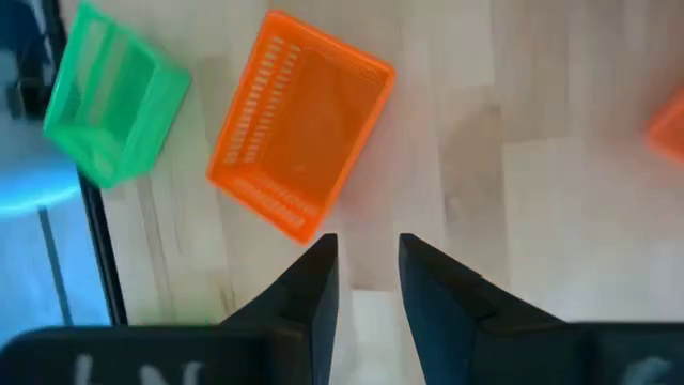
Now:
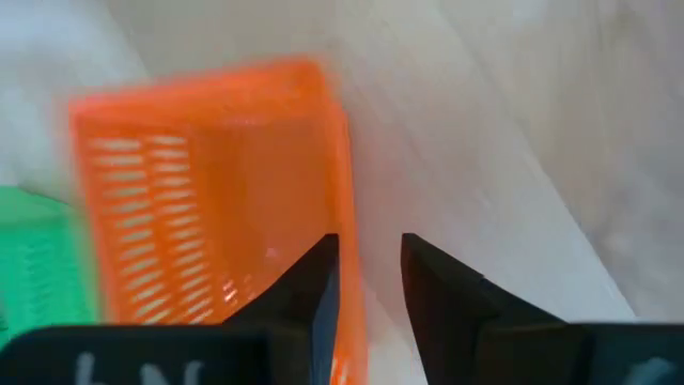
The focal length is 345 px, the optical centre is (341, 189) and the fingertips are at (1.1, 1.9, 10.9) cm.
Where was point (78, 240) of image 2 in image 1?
[178, 89]
